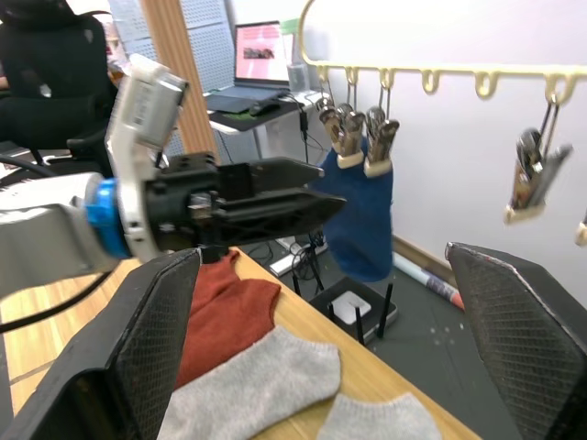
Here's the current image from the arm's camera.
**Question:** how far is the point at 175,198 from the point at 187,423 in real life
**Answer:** approx. 221 millimeters

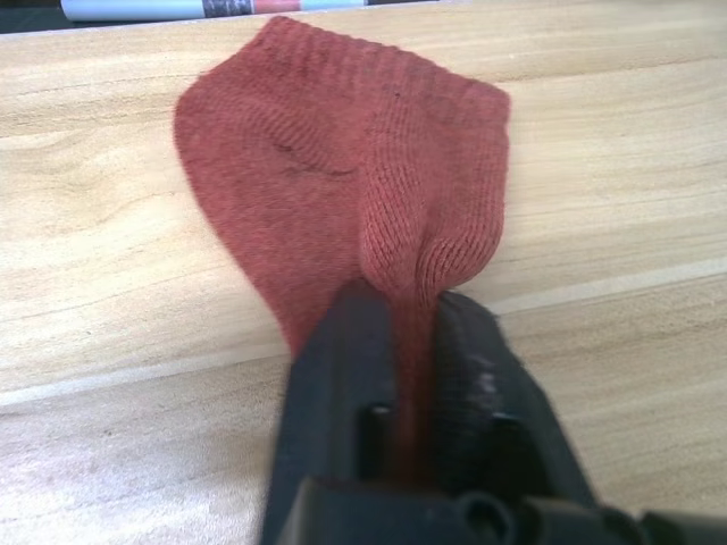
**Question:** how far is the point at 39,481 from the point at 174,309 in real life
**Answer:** approx. 43 millimeters

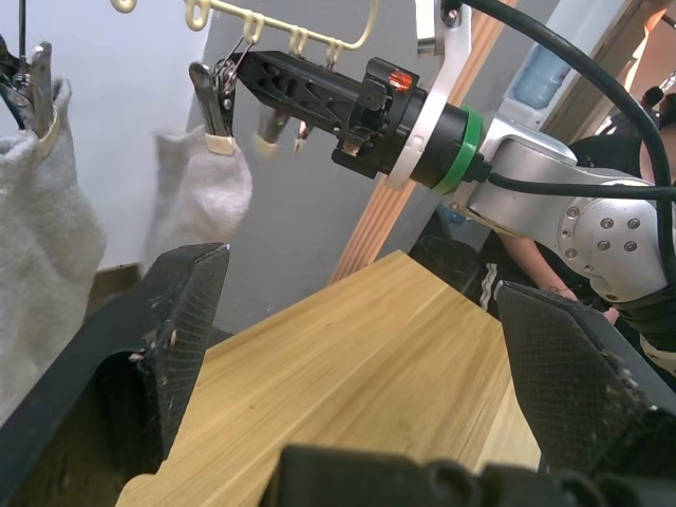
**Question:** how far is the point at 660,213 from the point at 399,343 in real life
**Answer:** approx. 319 millimeters

